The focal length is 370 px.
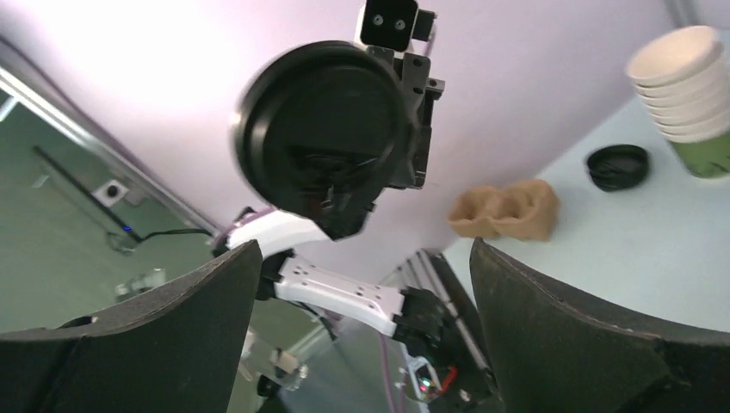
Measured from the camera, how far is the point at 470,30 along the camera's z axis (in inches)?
28.33

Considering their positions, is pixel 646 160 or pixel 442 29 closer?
pixel 646 160

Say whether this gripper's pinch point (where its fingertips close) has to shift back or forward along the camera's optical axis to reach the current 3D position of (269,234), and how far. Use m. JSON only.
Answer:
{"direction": "forward", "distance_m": 0.339}

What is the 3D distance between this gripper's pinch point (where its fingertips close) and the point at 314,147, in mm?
55

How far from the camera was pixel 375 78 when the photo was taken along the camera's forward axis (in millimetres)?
169

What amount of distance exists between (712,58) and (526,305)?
517 millimetres

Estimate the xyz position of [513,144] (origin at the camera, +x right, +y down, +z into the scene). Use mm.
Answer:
(326, -139, 831)

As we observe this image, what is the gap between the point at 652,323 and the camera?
73mm

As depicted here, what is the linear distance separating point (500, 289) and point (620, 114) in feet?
2.696

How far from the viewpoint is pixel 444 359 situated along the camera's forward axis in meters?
0.599

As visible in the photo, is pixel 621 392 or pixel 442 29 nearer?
pixel 621 392

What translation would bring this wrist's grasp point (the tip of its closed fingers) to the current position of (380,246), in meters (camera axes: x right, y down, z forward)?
(0.030, 0.078, 0.745)

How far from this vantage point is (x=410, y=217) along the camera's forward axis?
872 mm

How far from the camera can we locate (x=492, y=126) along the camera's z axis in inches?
31.77

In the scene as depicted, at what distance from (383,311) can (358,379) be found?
275mm

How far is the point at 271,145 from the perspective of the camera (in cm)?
16.2

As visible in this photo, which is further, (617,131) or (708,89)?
(617,131)

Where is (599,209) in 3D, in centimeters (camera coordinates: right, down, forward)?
(39.8, 0.4, 63.3)

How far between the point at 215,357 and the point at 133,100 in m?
0.746

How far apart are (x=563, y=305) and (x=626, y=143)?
0.761 meters

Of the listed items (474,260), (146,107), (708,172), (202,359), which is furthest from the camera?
(146,107)

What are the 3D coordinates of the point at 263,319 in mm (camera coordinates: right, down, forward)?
(-258, 279, 915)

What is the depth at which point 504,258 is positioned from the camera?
11.8cm

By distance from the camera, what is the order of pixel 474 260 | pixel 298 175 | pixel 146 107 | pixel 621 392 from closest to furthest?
pixel 621 392 < pixel 474 260 < pixel 298 175 < pixel 146 107

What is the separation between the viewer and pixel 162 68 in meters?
0.671

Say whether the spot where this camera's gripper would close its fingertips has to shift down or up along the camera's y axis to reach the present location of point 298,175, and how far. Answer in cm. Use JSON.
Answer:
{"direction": "up", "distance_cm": 3.2}

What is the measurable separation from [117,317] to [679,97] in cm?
59.6
